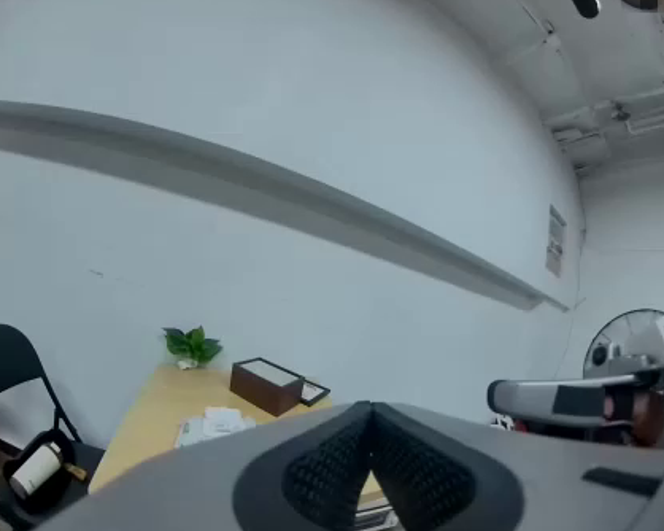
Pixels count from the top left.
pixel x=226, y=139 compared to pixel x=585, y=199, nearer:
pixel x=226, y=139
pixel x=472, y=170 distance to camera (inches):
46.4
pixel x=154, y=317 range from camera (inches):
31.4
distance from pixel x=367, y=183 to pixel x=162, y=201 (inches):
30.8
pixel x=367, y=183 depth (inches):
36.4
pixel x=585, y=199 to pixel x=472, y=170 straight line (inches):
96.7
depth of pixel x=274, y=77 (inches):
31.5
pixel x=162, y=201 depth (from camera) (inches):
32.2
